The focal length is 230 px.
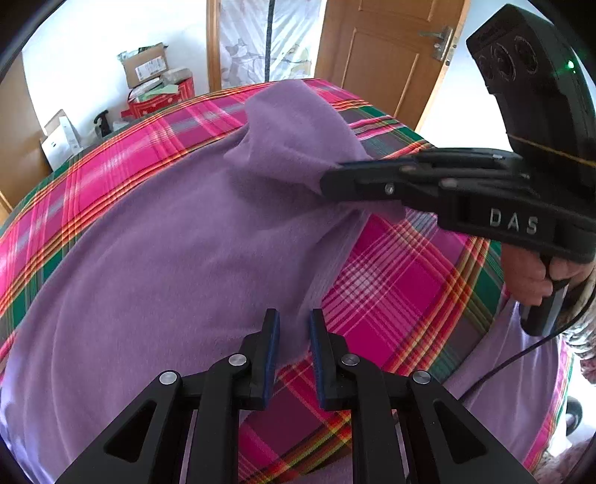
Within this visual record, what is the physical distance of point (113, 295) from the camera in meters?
0.122

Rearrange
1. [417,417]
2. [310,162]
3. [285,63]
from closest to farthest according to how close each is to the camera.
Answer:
[417,417]
[310,162]
[285,63]

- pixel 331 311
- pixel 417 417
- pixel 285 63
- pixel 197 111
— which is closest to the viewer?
pixel 417 417

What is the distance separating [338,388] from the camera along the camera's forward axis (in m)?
0.069

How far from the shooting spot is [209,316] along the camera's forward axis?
12.4cm

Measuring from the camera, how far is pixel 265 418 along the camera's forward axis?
10.6 centimetres

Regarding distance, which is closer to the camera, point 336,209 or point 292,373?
point 292,373

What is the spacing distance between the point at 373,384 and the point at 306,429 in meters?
0.073

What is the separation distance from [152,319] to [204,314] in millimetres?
37

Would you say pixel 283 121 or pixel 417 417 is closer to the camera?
pixel 417 417

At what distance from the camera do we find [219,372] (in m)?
0.069

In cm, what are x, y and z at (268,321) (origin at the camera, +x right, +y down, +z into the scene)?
(-1.4, 3.0, 10.4)

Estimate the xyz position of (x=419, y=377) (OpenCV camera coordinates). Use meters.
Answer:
(0.043, 0.042, 0.064)

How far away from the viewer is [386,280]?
0.158 meters

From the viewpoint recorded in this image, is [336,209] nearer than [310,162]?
No

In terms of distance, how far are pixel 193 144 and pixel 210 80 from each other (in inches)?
42.65

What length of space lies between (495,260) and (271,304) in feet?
0.787

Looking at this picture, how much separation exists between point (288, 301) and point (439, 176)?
10.5cm

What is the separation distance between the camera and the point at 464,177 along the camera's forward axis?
0.066 meters

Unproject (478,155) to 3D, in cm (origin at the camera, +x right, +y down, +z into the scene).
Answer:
(10.6, -6.0, 9.4)

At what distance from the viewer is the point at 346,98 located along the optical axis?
1.074 ft

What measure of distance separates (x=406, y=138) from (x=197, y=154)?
27.7cm

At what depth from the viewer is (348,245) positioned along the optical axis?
0.520ft
